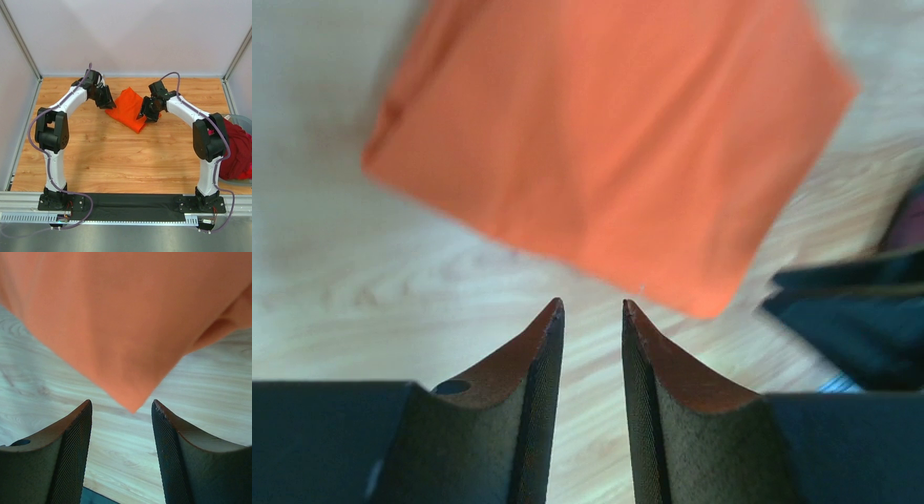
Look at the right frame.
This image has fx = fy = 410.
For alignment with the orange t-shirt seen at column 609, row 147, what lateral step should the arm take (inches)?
Approximately 0.3 in right.
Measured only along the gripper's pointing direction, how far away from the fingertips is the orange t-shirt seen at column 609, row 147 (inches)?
Around 3.0 in forward.
